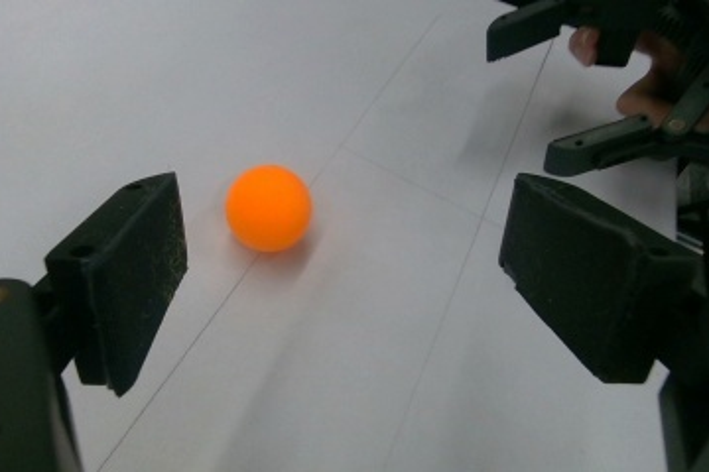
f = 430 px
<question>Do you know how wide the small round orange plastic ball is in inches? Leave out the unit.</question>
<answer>1.4</answer>
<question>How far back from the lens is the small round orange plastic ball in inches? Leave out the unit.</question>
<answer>7.2</answer>
